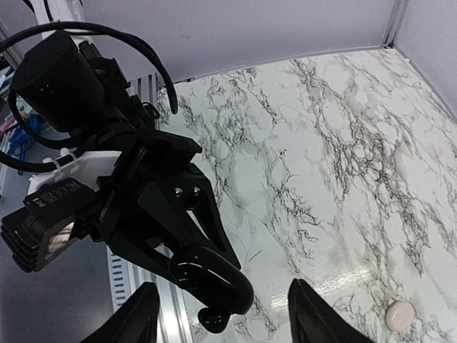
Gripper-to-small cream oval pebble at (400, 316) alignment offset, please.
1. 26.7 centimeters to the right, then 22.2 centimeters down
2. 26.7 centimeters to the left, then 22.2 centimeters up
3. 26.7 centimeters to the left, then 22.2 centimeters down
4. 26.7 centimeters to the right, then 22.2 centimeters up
1. 26.7 centimeters to the right, then 22.2 centimeters down
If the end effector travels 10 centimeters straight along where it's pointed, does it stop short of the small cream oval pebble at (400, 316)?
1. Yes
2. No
2. No
